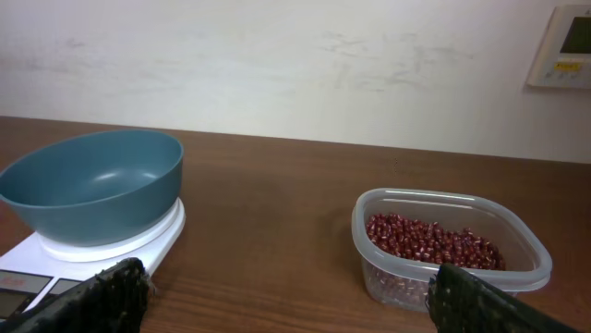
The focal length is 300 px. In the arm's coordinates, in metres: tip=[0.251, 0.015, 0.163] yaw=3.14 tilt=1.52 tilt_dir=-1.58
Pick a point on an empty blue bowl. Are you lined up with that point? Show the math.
Empty blue bowl: at (92, 185)
Where the gripper would land if lowered straight down: below the picture
Gap right in the picture ~ -0.249 m
Gap up in the picture ~ 0.249 m
Picture right, in the arm's axes = (cos(yaw), sin(yaw)) = (cos(3.14), sin(3.14)) = (-1.000, 0.002)
Picture up, in the arm's axes = (-sin(yaw), cos(yaw)) = (-0.002, -1.000)
Move = gap right * picture right + gap up * picture up = -0.249 * (-1.000, 0.002) + 0.249 * (-0.002, -1.000) = (0.249, -0.249) m
Goal = tip + move = (0.251, 0.015) + (0.249, -0.249) = (0.500, -0.234) m
Length of the move = sqrt(0.249**2 + (-0.249)**2) = 0.352 m
Lined up (within 0.02 m)? 0.352 >= 0.02, so no
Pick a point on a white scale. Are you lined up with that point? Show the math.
White scale: at (115, 250)
Where the gripper would land if lowered straight down: below the picture
Gap right in the picture ~ -0.175 m
Gap up in the picture ~ 0.155 m
Picture right, in the arm's axes = (cos(yaw), sin(yaw)) = (cos(3.14), sin(3.14)) = (-1.000, 0.002)
Picture up, in the arm's axes = (-sin(yaw), cos(yaw)) = (-0.002, -1.000)
Move = gap right * picture right + gap up * picture up = -0.175 * (-1.000, 0.002) + 0.155 * (-0.002, -1.000) = (0.175, -0.155) m
Goal = tip + move = (0.251, 0.015) + (0.175, -0.155) = (0.426, -0.140) m
Length of the move = sqrt(0.175**2 + (-0.155)**2) = 0.234 m
Lined up (within 0.02 m)? 0.234 >= 0.02, so no
